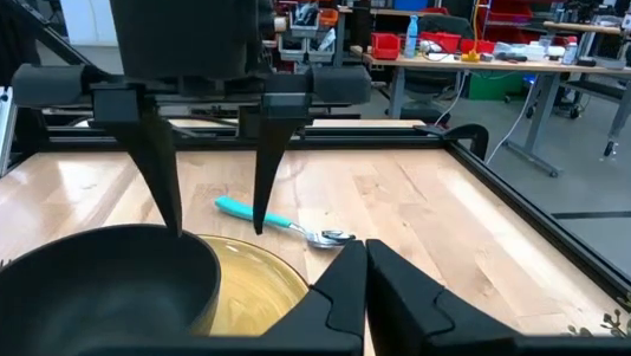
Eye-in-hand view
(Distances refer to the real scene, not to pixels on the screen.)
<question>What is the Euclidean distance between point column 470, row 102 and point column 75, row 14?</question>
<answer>Roughly 4.61 meters in a straight line.</answer>
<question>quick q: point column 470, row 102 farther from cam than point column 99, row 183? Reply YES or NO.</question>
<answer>YES.</answer>
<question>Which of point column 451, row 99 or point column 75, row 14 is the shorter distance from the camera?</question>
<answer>Point column 451, row 99, by the look of it.</answer>
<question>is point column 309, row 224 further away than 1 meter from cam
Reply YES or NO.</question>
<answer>NO.</answer>
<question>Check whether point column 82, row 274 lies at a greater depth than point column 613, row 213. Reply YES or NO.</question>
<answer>NO.</answer>
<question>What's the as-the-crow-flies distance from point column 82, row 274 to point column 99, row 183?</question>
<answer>About 0.30 meters.</answer>
